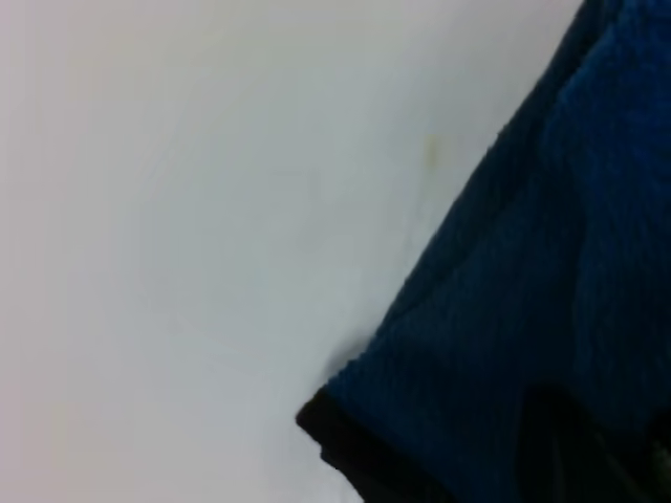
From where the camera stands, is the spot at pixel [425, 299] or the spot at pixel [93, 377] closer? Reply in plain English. Looks like the spot at pixel [425, 299].
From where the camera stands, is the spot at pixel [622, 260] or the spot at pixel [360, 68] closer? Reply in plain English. Looks like the spot at pixel [622, 260].
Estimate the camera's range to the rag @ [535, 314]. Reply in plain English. About 12.3 cm from the camera.
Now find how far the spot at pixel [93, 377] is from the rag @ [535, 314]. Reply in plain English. Around 10.7 cm.
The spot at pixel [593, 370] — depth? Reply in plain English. The depth is 11.7 cm.
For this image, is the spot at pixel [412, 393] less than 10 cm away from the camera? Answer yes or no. No.
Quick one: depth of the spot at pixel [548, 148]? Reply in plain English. It's about 12.3 cm away.
